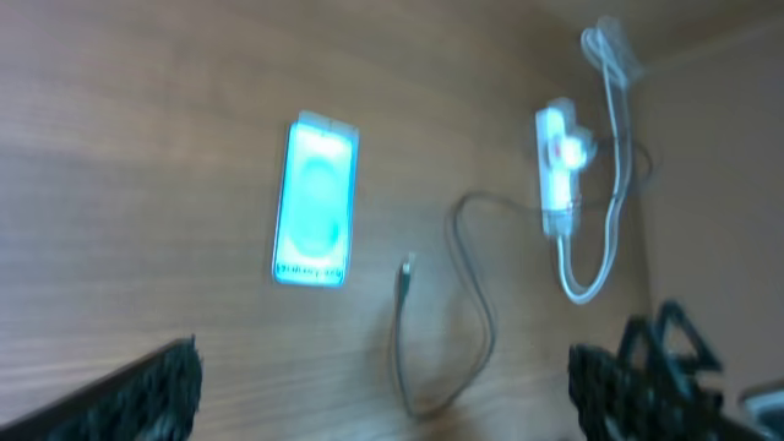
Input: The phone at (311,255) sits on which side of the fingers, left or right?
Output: left
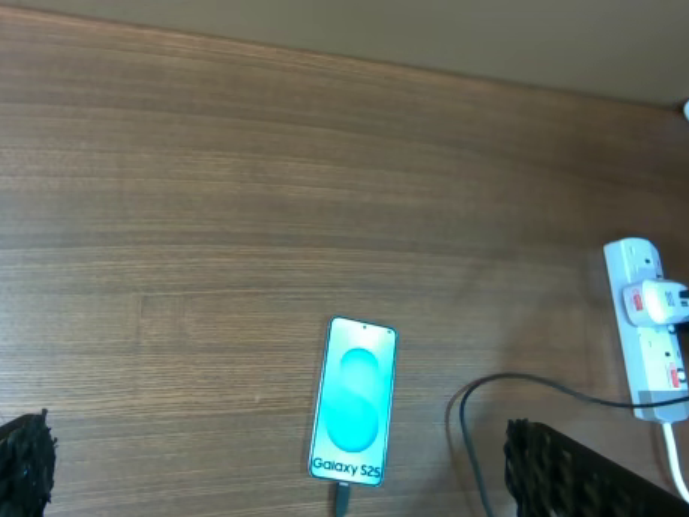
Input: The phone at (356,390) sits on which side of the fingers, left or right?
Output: right
